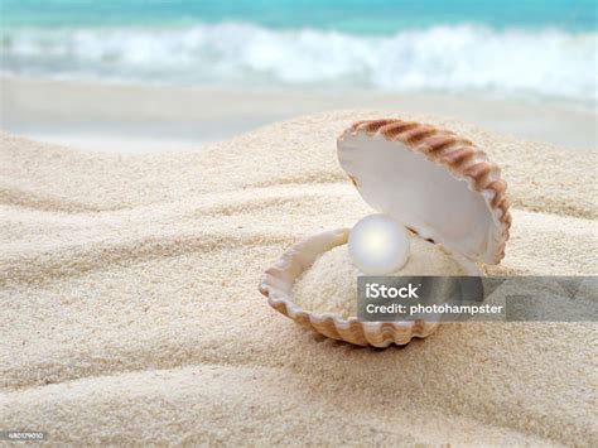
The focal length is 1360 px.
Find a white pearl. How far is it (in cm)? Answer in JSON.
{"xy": [379, 245], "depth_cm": 36.7}
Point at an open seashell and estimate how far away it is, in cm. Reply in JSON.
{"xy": [416, 201], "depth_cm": 39.3}
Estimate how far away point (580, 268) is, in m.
0.416
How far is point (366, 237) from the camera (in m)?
0.367
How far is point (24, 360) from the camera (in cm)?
37.8
